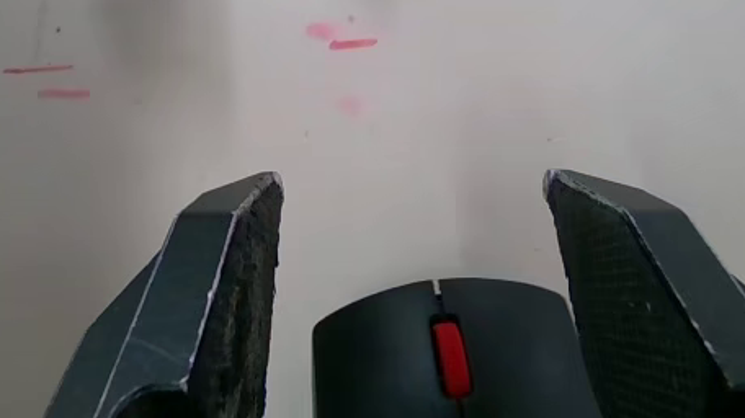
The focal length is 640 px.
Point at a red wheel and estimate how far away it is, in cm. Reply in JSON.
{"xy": [448, 358], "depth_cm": 12.3}
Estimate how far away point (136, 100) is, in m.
0.193
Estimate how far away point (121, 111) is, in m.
0.191
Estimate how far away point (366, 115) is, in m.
0.182
